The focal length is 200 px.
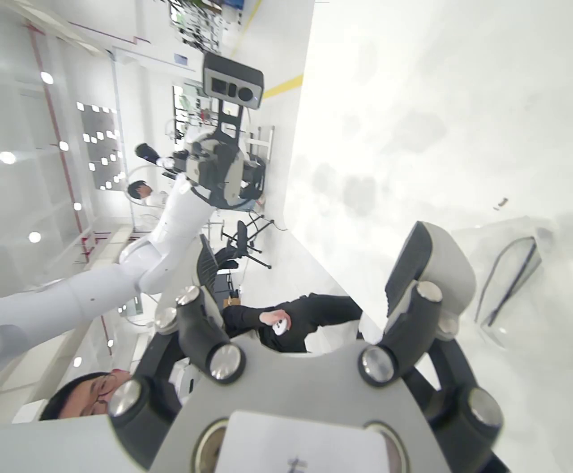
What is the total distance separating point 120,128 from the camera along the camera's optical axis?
5019mm

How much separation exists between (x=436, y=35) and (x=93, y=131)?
7240mm

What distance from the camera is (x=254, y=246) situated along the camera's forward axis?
11.877 ft

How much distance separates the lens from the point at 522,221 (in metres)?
0.163

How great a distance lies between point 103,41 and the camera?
4.604 metres

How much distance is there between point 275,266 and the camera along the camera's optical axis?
2.676 metres

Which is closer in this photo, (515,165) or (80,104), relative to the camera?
(515,165)

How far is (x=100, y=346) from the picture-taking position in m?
3.793

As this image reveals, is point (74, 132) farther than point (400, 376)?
Yes

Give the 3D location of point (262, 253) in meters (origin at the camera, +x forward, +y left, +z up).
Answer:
(3.236, 0.665, -0.517)

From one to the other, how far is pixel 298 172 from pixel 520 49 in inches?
16.02

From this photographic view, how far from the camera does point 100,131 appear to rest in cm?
487.8

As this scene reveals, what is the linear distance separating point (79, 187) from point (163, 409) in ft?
23.381

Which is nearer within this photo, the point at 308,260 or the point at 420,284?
the point at 420,284

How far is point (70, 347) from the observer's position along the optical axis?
3.390 m

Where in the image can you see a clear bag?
[506,286]

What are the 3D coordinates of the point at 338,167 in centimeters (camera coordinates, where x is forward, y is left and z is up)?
(37.3, -6.5, 10.1)

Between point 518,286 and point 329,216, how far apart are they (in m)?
0.274
